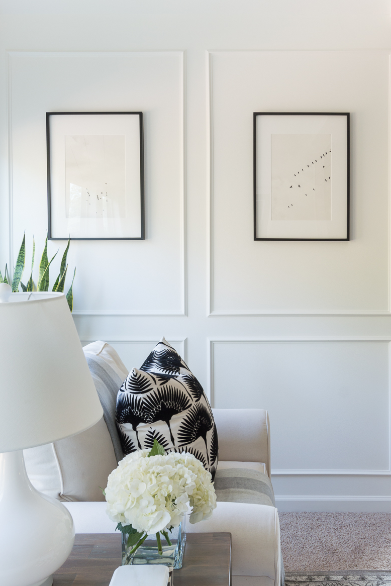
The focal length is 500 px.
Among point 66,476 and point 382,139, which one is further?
point 382,139

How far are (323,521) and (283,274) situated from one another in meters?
1.27

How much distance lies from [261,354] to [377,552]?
3.37ft

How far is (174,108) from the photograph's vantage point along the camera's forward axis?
259cm

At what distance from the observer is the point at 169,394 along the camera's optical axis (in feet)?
4.68

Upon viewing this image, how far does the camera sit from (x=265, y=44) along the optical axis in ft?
8.43

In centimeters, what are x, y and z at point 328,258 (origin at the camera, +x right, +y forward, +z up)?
(70, 265, 18)

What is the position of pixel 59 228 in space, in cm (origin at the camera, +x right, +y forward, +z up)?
(-72, 259, 34)

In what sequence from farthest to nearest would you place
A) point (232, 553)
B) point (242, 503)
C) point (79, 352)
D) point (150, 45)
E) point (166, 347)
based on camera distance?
point (150, 45) > point (166, 347) > point (242, 503) > point (232, 553) > point (79, 352)

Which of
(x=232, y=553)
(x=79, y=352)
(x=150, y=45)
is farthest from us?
(x=150, y=45)

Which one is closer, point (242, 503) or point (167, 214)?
point (242, 503)

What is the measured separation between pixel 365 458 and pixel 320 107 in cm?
186

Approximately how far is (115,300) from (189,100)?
1.11 m

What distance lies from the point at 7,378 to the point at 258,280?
1975 millimetres

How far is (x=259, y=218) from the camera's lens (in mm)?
2616

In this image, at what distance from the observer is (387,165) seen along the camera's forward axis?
8.65 feet

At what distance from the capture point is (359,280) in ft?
8.72

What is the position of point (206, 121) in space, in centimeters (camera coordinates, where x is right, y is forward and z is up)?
(6, 259, 89)

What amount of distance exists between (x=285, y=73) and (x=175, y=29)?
0.61 metres

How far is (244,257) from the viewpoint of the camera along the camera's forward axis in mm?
2635

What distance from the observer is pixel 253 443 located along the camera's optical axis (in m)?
1.98

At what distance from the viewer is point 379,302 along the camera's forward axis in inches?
105

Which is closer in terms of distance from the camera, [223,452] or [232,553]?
[232,553]
